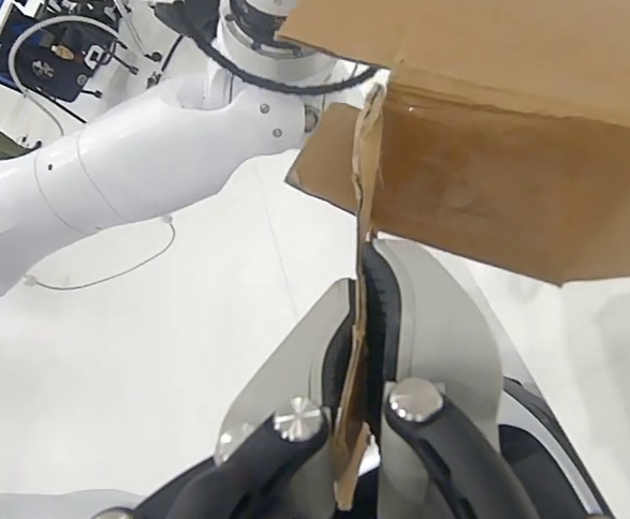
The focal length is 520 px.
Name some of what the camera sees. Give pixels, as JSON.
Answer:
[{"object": "carton", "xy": [533, 164]}]

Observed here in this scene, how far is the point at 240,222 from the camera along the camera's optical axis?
6.747ft

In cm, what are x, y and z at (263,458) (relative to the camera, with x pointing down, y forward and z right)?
(3.0, 7.9, -0.7)

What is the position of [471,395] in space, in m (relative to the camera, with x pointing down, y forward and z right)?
(0.024, 0.092, 0.029)

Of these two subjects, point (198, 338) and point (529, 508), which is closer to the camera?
point (529, 508)

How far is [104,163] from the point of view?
380mm

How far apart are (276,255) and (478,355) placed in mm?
1717

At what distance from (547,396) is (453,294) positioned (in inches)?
9.40

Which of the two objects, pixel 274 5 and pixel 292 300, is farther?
pixel 292 300

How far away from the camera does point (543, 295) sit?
324 millimetres

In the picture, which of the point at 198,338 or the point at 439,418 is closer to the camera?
the point at 439,418

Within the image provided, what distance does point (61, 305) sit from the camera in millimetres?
3214

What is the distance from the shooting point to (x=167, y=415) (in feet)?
6.48

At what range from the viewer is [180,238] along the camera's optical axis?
240.0 centimetres

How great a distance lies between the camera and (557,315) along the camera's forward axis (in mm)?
314

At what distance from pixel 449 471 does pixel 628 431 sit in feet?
0.82

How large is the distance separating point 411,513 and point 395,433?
0.02 meters

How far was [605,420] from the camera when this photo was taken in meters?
0.28
